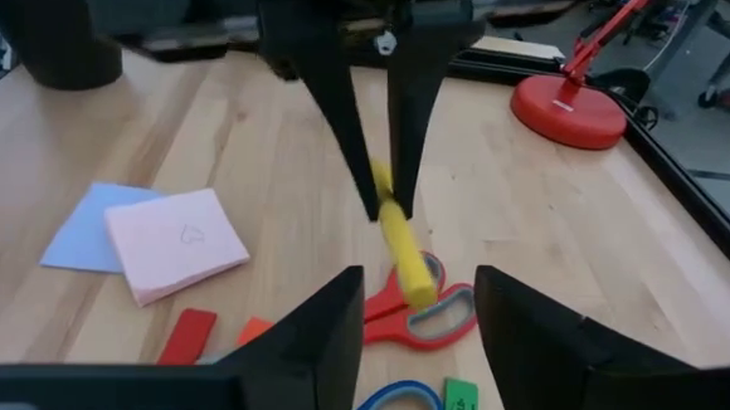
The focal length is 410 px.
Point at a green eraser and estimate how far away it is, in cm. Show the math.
Pixel: (460, 390)
Endpoints: (444, 406), (477, 406)
Size in pixels = 477 - 444 = 33 px
True size ~ 2.0 cm
Distance from the camera = focal length * true size / size in pixels = 410 * 2.0 / 33 = 24.8 cm
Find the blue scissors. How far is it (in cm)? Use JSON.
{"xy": [415, 389], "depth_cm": 24.0}
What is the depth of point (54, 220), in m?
0.296
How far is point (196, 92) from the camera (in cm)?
44.8
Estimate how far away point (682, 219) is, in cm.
42.6
